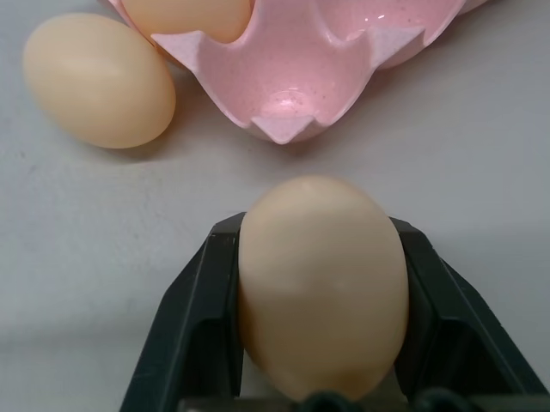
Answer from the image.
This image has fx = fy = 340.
Under 0.07 meters from the camera, the surface at (47,178)? True or false?
=> false
Please tell me the depth of the surface at (105,354) as seen from the camera. (in meters)
=> 0.087 meters
In three-dimensional space, how far apart are the surface at (159,210) and the surface at (360,166) (meters)?
=> 0.067 meters
